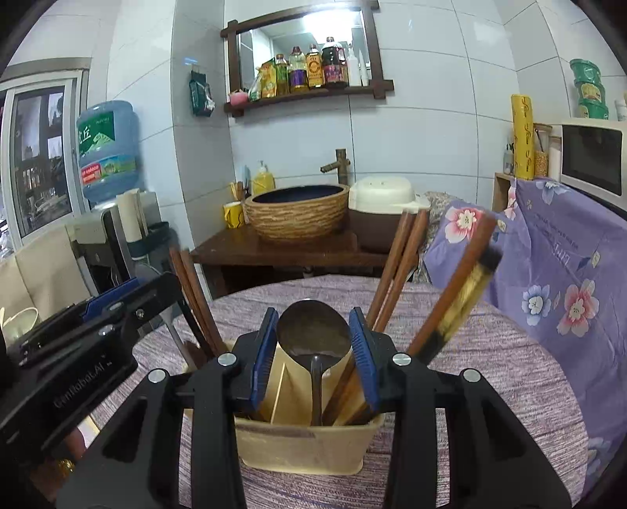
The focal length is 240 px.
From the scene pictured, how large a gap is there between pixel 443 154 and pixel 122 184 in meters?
1.35

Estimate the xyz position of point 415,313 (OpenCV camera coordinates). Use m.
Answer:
(0.188, 0.110, 0.406)

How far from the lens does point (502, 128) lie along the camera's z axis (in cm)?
76.4

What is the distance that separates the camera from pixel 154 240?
72.7 cm

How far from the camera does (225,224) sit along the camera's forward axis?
1.08 meters

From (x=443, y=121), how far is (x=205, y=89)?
3.368ft

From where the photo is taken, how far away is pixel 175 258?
0.17 meters

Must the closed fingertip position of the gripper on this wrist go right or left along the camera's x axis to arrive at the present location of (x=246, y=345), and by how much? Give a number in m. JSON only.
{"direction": "left", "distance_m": 0.029}

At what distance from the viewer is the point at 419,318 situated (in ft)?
1.29

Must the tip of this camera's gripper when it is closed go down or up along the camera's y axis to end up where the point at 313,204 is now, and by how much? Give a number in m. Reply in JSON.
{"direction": "up", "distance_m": 0.180}

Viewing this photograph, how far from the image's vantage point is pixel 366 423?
0.12m

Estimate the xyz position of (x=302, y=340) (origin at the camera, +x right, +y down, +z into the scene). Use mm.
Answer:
(-5, 42, 110)

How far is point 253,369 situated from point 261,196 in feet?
2.96

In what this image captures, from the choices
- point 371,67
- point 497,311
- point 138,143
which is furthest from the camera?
point 371,67

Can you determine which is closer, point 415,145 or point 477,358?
point 477,358

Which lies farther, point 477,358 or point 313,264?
point 313,264

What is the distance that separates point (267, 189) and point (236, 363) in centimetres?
107.5

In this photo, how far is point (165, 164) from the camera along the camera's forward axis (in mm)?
752

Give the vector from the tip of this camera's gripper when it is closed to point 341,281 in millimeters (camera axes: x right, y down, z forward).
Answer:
(63, 28, 414)

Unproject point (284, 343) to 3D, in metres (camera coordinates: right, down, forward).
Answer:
(-0.014, 0.044, 0.110)

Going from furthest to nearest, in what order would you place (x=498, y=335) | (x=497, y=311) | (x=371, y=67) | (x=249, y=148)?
(x=249, y=148), (x=371, y=67), (x=497, y=311), (x=498, y=335)

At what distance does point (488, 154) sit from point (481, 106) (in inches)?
9.41

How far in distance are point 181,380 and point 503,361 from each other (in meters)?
0.40

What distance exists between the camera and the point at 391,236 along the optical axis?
616 mm

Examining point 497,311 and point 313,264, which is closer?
point 497,311

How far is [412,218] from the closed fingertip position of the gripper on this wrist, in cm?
9.3

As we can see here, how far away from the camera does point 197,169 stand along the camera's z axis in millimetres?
861
